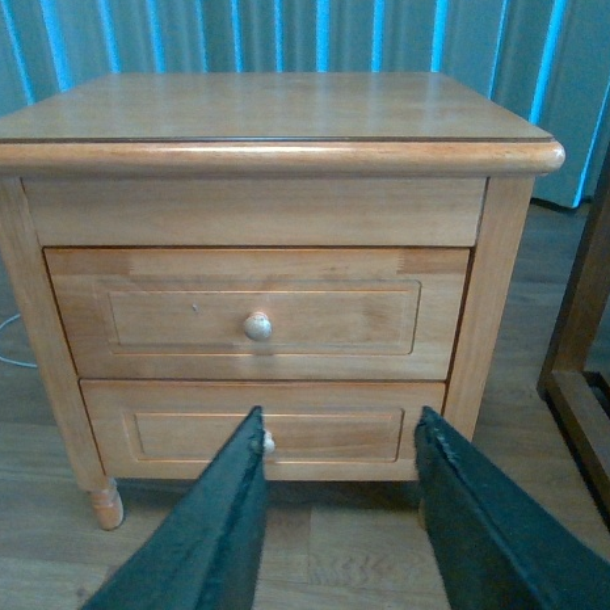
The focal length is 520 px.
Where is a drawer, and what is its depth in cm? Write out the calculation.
Position in the image: (148, 314)
Opposite edges: (61, 314), (458, 314)
Size in pixels = 458 - 61 = 397 px
Real size ≈ 36.4 cm
Depth = focal length · real size / size in pixels = 520 · 36.4 / 397 = 47.7 cm
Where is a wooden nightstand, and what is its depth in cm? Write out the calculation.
Position in the image: (291, 243)
Opposite edges: (24, 316), (520, 236)
Size in pixels = √((520 - 24)² + (316 - 236)²) = 502 px
Real size ≈ 44.3 cm
Depth = focal length · real size / size in pixels = 520 · 44.3 / 502 = 45.9 cm
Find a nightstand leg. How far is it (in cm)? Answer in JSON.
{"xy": [108, 505], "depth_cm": 63.7}
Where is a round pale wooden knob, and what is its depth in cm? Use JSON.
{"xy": [256, 327], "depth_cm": 46.4}
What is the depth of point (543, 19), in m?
1.30
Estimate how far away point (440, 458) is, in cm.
8.3
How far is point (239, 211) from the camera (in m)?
0.42
